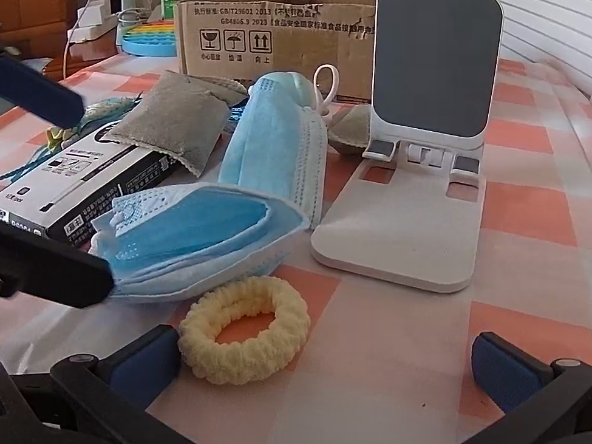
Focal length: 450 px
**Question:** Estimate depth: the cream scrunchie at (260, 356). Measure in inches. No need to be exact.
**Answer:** 6

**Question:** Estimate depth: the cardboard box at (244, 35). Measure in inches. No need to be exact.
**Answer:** 14

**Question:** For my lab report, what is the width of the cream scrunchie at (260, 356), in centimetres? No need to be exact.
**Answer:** 5

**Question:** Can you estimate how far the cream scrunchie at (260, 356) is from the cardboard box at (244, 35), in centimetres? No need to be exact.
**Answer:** 30

